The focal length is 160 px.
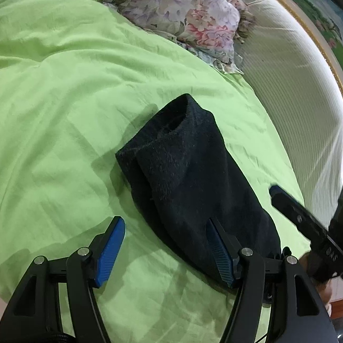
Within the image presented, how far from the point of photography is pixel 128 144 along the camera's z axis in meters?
0.148

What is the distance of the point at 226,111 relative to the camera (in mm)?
333

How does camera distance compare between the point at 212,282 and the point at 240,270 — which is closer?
the point at 240,270

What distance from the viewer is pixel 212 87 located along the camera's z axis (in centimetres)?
32.8

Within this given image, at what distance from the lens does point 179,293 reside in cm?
13.4

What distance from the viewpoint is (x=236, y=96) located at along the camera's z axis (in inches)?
16.24

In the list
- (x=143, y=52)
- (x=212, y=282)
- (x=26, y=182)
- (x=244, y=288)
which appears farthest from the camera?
(x=143, y=52)

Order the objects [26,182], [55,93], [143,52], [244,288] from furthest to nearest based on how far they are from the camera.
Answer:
[143,52]
[55,93]
[26,182]
[244,288]

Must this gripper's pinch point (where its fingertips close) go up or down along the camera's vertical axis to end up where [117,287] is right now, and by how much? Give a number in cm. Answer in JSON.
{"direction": "down", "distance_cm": 5.6}

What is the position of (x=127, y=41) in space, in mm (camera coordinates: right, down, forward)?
(-74, -227, 209)

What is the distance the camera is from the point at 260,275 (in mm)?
54

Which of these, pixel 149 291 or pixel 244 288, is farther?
pixel 149 291

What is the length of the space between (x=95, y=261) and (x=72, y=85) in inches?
6.49

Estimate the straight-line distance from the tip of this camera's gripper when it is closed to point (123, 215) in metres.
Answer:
0.036

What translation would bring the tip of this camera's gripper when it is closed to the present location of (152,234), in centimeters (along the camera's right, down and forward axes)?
(-1.2, 2.0, 1.2)

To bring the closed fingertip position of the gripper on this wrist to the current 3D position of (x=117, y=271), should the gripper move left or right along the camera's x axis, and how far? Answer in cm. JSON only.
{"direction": "left", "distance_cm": 4.0}

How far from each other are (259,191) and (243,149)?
9.3 cm

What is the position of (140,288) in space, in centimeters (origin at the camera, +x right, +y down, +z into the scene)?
(-2.6, 10.3, 11.4)

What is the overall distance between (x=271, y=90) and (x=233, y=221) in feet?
1.799

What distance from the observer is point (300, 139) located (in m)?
0.468

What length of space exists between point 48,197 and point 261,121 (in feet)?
1.807

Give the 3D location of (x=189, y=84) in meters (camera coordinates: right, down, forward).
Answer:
(0.033, -0.156, 0.262)

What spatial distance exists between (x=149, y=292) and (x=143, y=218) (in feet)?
0.234

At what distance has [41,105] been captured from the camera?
0.347 ft

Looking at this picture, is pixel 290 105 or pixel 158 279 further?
pixel 290 105

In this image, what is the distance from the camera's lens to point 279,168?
393 mm

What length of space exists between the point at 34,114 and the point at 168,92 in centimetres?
17.5
